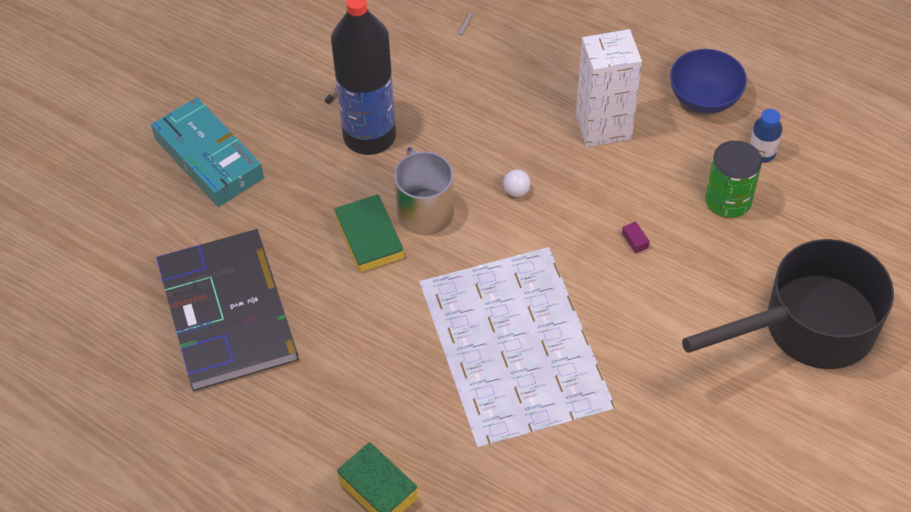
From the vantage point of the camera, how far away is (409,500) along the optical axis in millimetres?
2088

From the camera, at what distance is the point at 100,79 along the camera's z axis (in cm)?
255.1

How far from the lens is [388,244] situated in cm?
232.0

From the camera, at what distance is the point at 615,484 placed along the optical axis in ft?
6.938

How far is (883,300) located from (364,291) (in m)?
0.773

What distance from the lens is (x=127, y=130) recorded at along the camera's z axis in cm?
248.8

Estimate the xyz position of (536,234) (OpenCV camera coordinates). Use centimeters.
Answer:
(12.7, -3.4, 235.8)

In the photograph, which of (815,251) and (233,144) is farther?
(233,144)

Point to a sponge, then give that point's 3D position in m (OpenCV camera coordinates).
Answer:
(369, 232), at (-0.134, -0.036, 2.333)

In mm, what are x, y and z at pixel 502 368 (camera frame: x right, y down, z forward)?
(70, 166, 2222)

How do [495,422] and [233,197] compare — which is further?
[233,197]

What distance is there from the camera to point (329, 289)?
7.564 ft

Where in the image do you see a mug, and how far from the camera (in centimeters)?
[424,183], 239.3 centimeters

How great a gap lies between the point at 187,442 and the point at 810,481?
0.884m

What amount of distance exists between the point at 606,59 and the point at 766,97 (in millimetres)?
351

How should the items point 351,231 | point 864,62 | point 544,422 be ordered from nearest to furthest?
point 544,422, point 351,231, point 864,62

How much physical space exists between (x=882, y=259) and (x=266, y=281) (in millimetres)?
945

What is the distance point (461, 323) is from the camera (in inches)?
89.28

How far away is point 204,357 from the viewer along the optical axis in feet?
7.264
